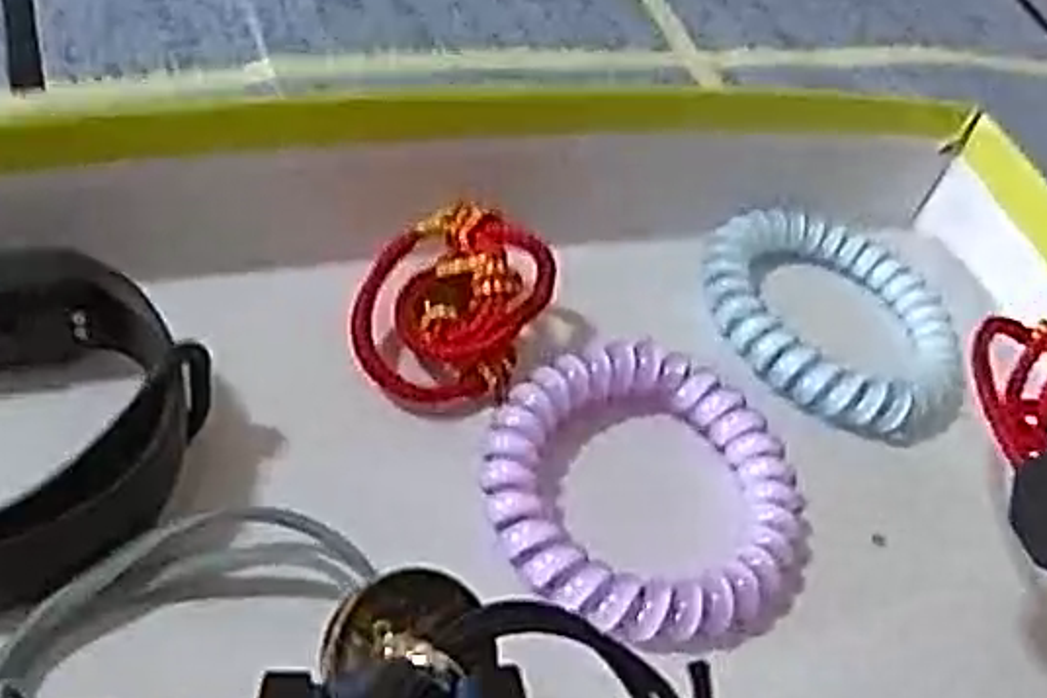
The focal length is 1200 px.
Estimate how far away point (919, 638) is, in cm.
17.7
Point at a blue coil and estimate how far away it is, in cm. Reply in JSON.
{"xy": [883, 405], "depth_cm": 19.9}
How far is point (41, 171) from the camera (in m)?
0.175
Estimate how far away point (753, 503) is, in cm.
18.3
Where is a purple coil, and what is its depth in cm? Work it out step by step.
Location: (612, 380)
Opposite edges: (495, 413), (796, 576)
Size in pixels = √((796 − 495)² + (576 − 413)²) = 342 px
True size ≈ 5.3 cm
Distance from the camera = focal length × true size / size in pixels = 1200 × 5.3 / 342 = 18.6 cm
